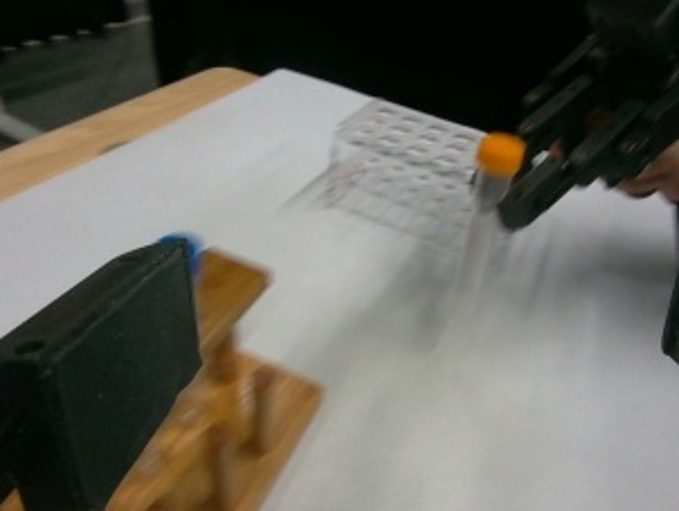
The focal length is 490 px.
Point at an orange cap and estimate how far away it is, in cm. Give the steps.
Location: (502, 147)
Opposite edges: (477, 154), (522, 154)
Apparent size = 522 - 477 = 45 px
Physical size: about 2.1 cm
Depth = focal length * physical size / apparent size = 490 * 2.1 / 45 = 22.9 cm
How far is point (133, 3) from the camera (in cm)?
240.4
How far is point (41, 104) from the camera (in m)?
1.70
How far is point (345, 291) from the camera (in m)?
0.34
